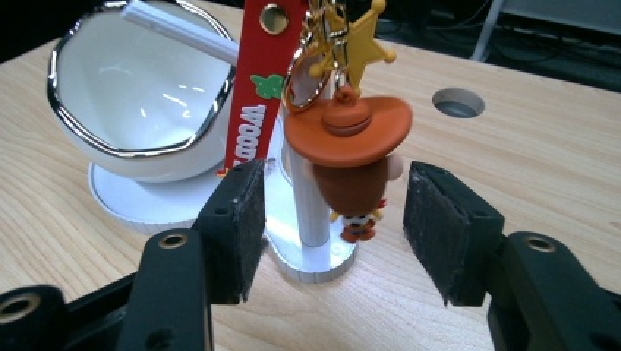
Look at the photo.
Is the surface at <19, 202> more distant from the camera than 200 millimetres?
yes
hey which is further back, the surface at <573, 70> or the white stand at <311, 220>
The surface at <573, 70> lies farther out.
Need depth of the surface at <498, 15> from the camera.
Approximately 1281 millimetres.
Estimate depth: the surface at <189, 164>.
The depth is 214 millimetres.
